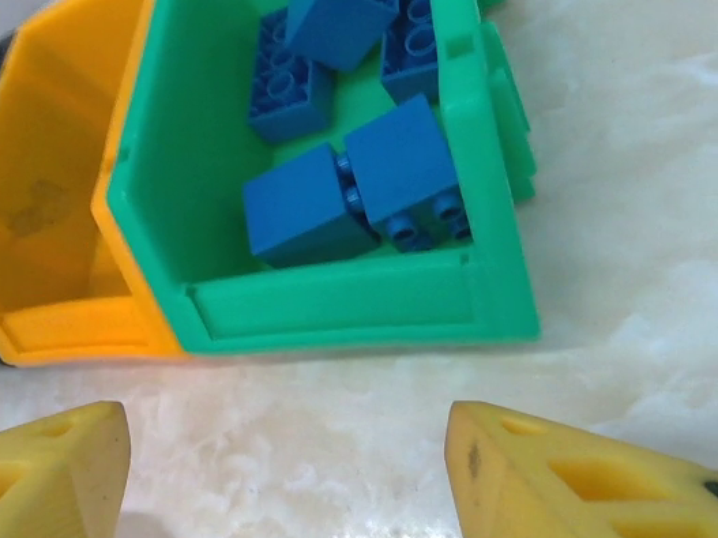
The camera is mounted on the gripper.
Judging by the wrist camera, the tool tip reaches alignment with the blue brick at pixel (344, 6) by moving up.
The blue brick at pixel (344, 6) lies ahead of the gripper tips, along the gripper axis, by 15 cm.
Measured at the fingertips, my distance to the yellow bin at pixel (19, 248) is 22 cm.
